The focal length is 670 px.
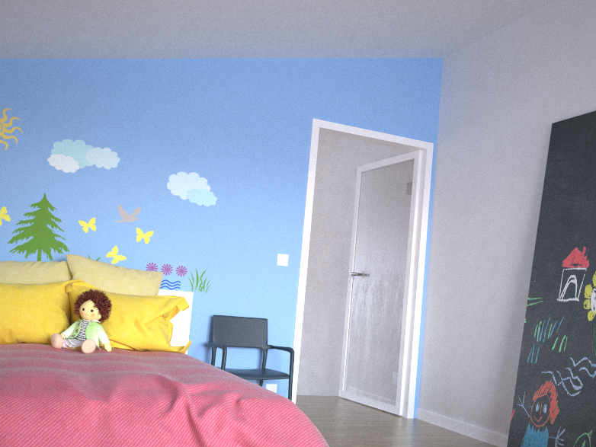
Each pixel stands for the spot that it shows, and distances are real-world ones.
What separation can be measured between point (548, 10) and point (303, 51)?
162 cm

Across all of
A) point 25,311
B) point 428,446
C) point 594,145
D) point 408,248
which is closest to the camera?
point 25,311

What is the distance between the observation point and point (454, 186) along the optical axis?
5.00 m

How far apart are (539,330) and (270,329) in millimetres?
1805

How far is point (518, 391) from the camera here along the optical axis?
3.81m

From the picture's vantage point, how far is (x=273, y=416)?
239 centimetres

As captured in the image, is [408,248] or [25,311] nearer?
[25,311]

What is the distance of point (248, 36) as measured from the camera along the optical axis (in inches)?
168

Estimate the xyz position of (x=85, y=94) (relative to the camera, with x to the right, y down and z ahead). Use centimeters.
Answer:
(-133, -81, 431)

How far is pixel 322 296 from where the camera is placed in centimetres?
690

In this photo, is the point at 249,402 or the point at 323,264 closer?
the point at 249,402

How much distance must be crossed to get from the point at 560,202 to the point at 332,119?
1.79 meters

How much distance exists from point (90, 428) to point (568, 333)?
255cm

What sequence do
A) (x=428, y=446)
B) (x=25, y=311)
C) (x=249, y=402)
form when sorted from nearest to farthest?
1. (x=249, y=402)
2. (x=25, y=311)
3. (x=428, y=446)

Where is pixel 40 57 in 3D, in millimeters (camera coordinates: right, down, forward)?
(-1567, -1007, 4204)

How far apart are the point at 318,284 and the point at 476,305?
265 centimetres

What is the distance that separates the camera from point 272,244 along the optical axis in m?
4.71

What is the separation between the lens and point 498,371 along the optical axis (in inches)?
168

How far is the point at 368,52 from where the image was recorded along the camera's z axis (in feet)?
16.3

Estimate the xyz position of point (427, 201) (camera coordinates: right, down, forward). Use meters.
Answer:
(1.01, -0.17, 5.22)

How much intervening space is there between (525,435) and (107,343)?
2.32 meters

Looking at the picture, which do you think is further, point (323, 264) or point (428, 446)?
point (323, 264)

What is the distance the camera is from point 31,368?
2.50 meters
